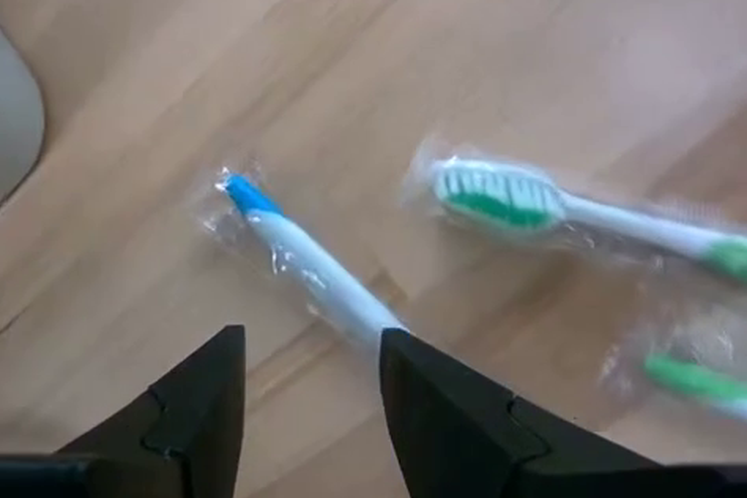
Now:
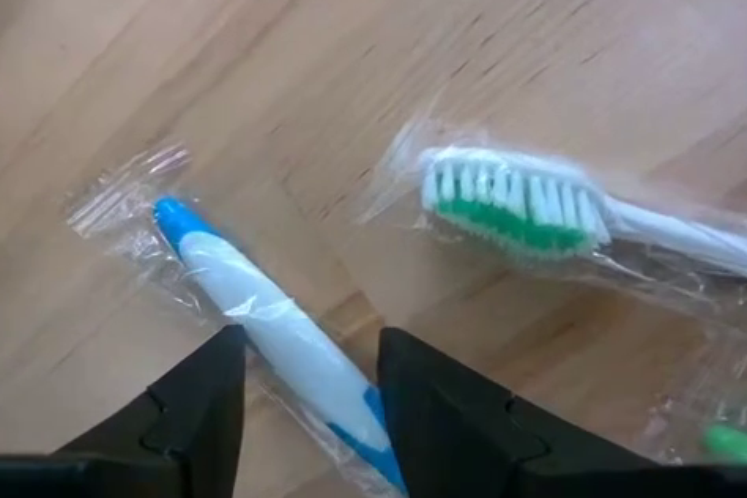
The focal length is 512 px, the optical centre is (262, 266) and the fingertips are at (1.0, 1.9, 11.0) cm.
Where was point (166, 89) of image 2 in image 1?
[233, 122]
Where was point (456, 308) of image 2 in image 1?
[462, 278]
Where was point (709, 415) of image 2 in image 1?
[646, 350]
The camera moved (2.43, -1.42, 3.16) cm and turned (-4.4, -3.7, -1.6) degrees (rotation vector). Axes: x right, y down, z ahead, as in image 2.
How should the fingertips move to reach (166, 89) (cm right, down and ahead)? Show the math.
Same point in image 1: (233, 122)
Lens distortion: small
Without the rotation = (233, 122) rotated by (4.4, 3.7, 1.6) degrees = (270, 78)
Disparity in x = 270 - 166 = 104 px
Pixels from centre = 270 - 262 = 8 px
Depth = (focal length · move right - pixels from centre · move ahead) / disparity = (512 · 2.43 - 8 · 3.16) / 104 = (1244.16 - 25.28) / 104 = 1218.88 / 104 = 11.7 cm
Right of the camera = (x - centre x) · depth / focal length = (166 - 262) · 11.7 / 512 = -2.2 cm
Down from the camera = (y - centre y) · depth / focal length = (89 - 266) · 11.7 / 512 = -4.0 cm
From the fingertips = (right, down, depth) - fingertips = (-2.2, -4.0, 11.7) - (1.0, 1.9, 11.0) = (-3.2, -5.9, 0.7) cm
If I closed now, would that point be between the fingertips? no
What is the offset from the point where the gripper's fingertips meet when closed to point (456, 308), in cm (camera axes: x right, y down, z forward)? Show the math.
Same point in image 1: (462, 278)
Lens distortion: small
Without the rotation = (462, 278) rotated by (4.4, 3.7, 1.6) degrees = (501, 245)
Disparity in y = 245 - 308 = -63 px
Pixels from centre = 245 - 266 = -21 px
Depth = (focal length · move down - pixels from centre · move ahead) / disparity = (512 · (-1.42) - (-21) · 3.16) / (-63) = (-727.04 - (-66.36)) / (-63) = -660.68 / (-63) = 10.5 cm
Right of the camera = (x - centre x) · depth / focal length = (456 - 262) · 10.5 / 512 = 4.0 cm
Down from the camera = (y - centre y) · depth / focal length = (308 - 266) · 10.5 / 512 = 0.9 cm
From the fingertips = (right, down, depth) - fingertips = (4.0, 0.9, 10.5) - (1.0, 1.9, 11.0) = (3.0, -1.0, -0.5) cm
If I closed now, would that point be between the fingertips? maybe
